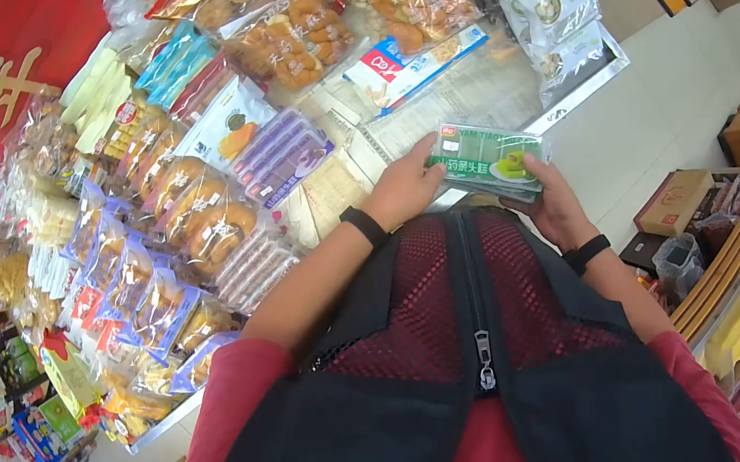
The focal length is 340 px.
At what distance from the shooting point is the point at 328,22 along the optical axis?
0.462m

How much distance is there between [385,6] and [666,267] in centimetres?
119.4

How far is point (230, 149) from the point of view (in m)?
0.507

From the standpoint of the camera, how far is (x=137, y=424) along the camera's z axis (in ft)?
1.916

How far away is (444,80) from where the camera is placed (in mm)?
540

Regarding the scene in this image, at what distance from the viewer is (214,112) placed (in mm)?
456

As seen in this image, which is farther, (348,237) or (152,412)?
(152,412)

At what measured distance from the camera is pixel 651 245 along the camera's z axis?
3.481ft

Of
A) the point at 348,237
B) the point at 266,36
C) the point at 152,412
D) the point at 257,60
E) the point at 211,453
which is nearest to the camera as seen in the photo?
the point at 211,453

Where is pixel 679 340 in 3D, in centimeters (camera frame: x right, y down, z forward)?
(31.8, 10.8, 22.2)

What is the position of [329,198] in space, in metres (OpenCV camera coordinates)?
(-0.071, -0.056, 0.580)

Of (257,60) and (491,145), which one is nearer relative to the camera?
(491,145)

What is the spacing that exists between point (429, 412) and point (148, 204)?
0.581 metres

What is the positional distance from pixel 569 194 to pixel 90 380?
101.1cm

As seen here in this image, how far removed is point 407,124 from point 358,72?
0.122 meters

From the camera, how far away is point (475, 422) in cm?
16.0

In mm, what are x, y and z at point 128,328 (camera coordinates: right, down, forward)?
(-441, 169, 476)

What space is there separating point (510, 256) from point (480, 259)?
1.21 inches

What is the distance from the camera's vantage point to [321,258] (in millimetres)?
387

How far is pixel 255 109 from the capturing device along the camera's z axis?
488 millimetres

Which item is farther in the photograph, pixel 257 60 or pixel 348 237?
pixel 257 60

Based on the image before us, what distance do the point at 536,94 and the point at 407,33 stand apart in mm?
263

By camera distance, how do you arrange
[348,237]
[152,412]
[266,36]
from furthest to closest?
[152,412], [266,36], [348,237]
